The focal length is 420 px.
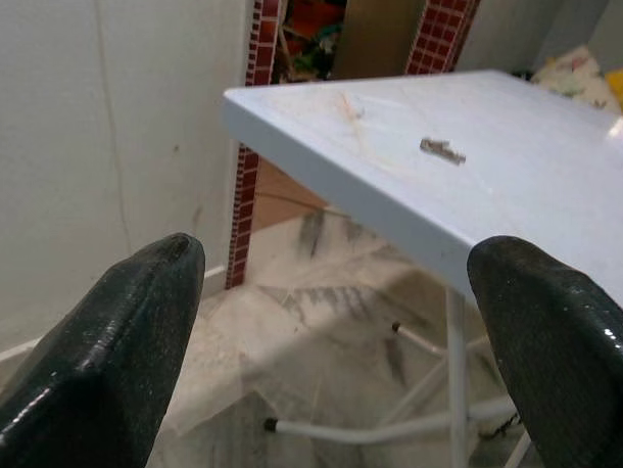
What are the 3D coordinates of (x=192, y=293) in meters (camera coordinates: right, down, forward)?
(-0.026, 0.013, 0.091)

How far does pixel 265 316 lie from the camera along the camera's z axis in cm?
112.4

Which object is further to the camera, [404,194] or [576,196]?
[576,196]

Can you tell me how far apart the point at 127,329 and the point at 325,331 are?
108.8 centimetres

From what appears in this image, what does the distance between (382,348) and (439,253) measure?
2.775 ft

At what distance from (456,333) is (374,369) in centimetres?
51.6

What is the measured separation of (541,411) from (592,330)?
0.02 m

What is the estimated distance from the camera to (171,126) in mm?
829

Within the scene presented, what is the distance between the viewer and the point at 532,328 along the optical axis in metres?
0.08

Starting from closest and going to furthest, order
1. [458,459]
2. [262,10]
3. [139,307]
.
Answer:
[139,307]
[458,459]
[262,10]

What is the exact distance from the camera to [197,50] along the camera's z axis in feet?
2.60

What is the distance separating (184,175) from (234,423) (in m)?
0.55

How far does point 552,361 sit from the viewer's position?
7.0cm

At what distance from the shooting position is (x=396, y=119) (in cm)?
50.3

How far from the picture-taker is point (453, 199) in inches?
13.92

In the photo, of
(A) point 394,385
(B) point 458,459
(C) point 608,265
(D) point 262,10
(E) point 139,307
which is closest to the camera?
(E) point 139,307

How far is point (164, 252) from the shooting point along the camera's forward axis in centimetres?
8.0

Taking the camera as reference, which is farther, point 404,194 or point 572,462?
point 404,194

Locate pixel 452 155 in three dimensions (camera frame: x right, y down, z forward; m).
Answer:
(0.150, -0.082, 0.435)

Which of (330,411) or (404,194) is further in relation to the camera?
(330,411)

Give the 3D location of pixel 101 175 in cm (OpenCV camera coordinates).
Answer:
(-40.0, -11.2, 77.9)

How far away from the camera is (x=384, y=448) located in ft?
2.90

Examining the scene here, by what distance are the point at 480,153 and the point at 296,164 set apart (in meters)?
0.22
